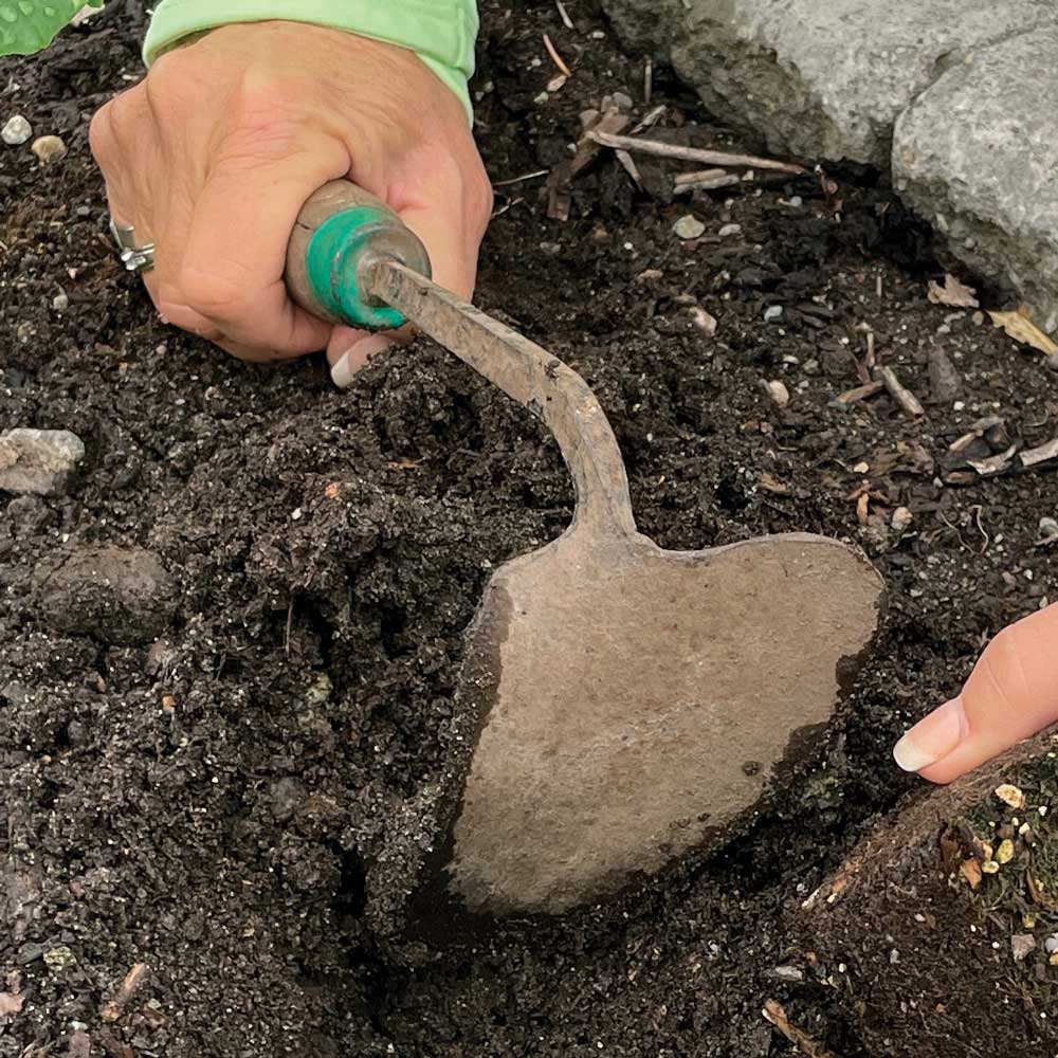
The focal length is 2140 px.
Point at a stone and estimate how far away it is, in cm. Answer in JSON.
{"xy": [107, 594], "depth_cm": 54.6}
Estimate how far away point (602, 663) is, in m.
0.50
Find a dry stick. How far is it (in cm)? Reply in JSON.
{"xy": [694, 153], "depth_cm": 67.5}
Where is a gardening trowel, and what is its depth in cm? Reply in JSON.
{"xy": [599, 625], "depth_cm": 50.3}
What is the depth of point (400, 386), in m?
0.56
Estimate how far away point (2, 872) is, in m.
0.51
